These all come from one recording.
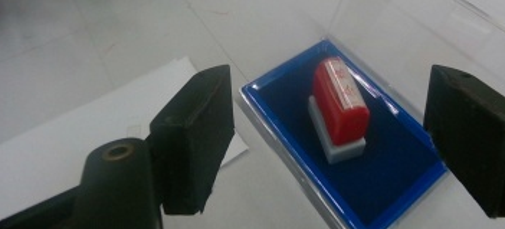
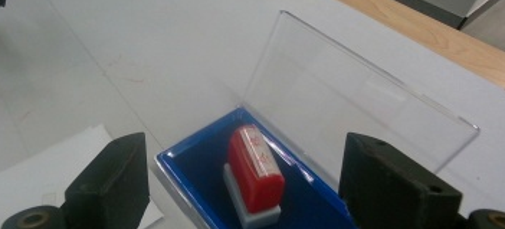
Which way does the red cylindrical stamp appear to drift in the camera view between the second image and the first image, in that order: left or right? Right.
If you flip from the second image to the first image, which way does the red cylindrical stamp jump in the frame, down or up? Up.
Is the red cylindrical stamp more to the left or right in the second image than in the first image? Left.
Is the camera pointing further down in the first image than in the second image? Yes.
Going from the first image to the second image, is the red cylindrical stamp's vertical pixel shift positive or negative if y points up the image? Negative.
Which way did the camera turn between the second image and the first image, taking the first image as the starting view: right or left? Right.
